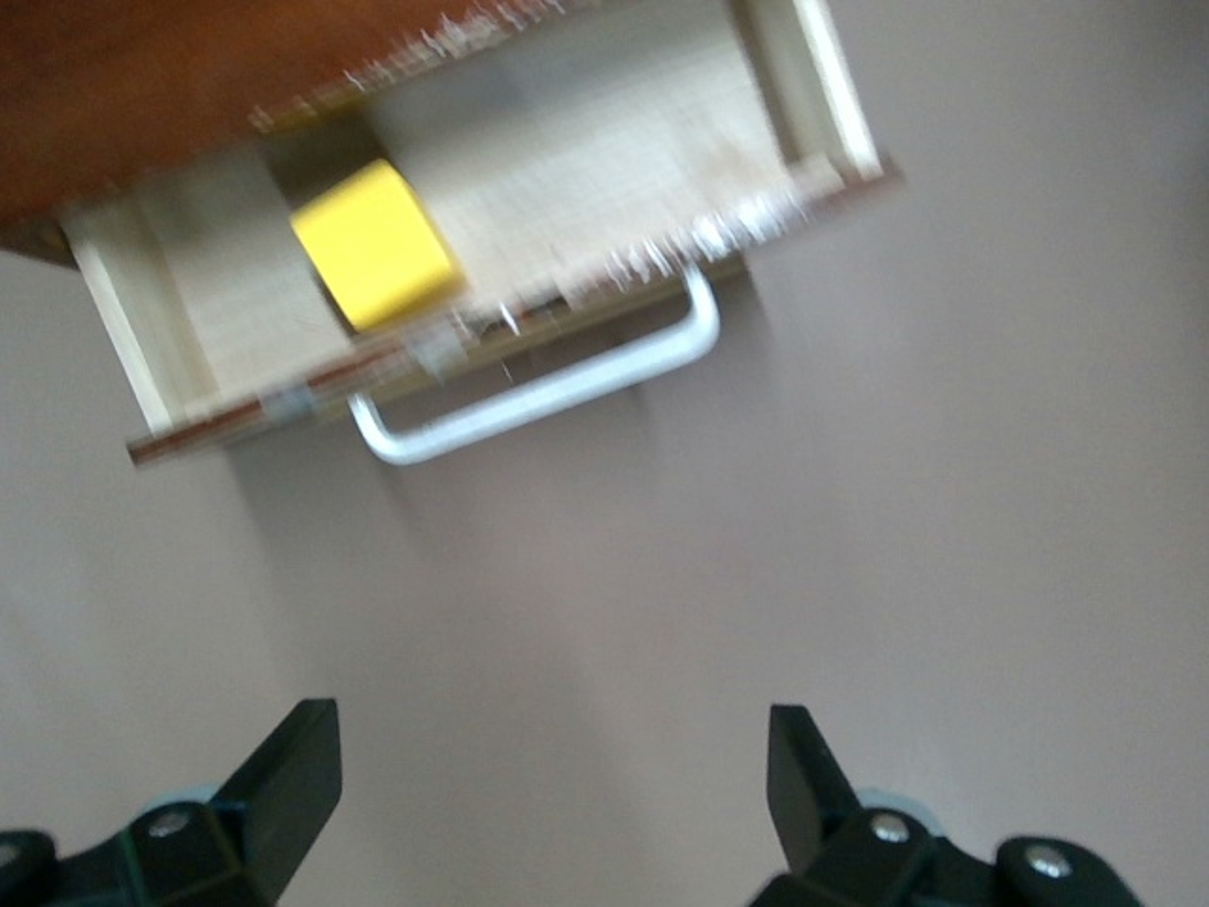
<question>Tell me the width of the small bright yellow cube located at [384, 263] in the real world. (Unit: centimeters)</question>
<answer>About 5.0 cm</answer>
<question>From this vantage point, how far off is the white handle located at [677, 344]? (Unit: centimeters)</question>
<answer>About 33.7 cm</answer>
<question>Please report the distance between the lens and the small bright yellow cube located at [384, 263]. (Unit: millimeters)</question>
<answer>About 305 mm</answer>
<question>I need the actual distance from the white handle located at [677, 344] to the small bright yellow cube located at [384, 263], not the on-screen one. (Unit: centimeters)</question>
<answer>About 13.3 cm</answer>
